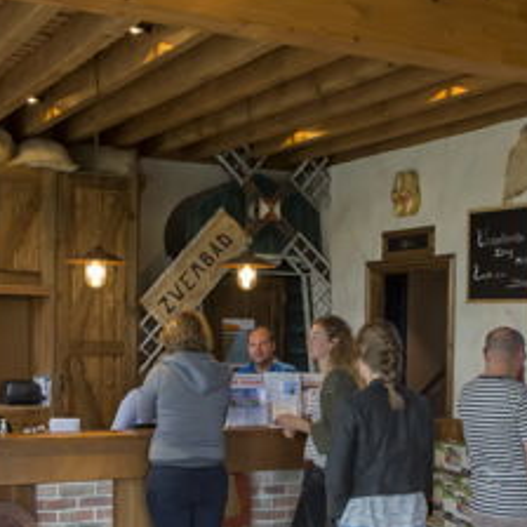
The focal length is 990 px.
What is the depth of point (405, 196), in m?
7.81
